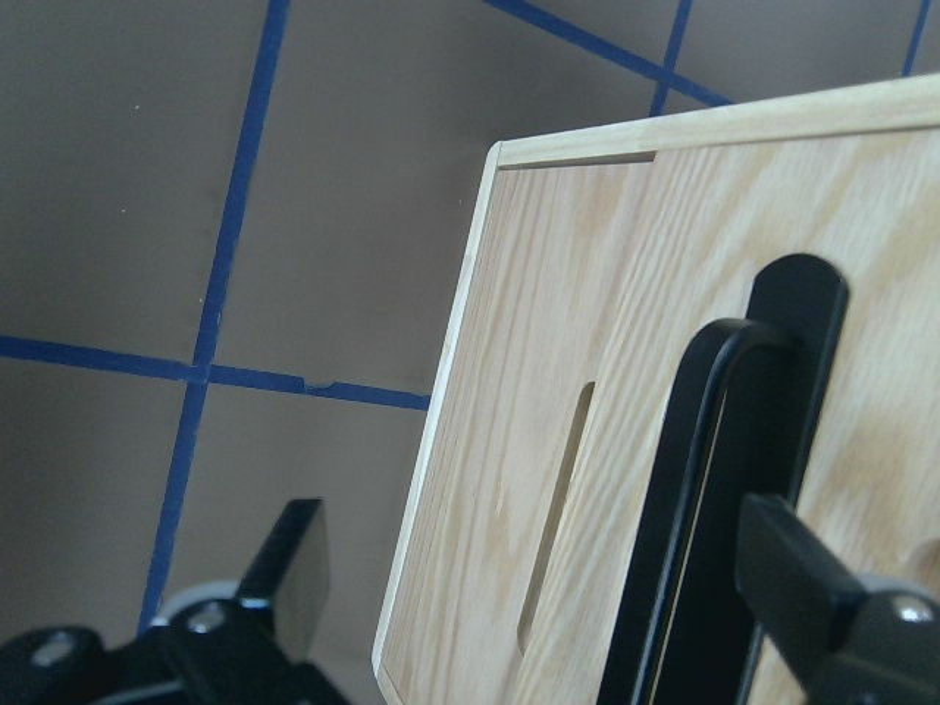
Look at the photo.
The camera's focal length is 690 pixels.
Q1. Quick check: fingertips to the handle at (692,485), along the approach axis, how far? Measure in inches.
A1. about 0.6in

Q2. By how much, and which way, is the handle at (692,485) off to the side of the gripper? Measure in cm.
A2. right by 4.1cm

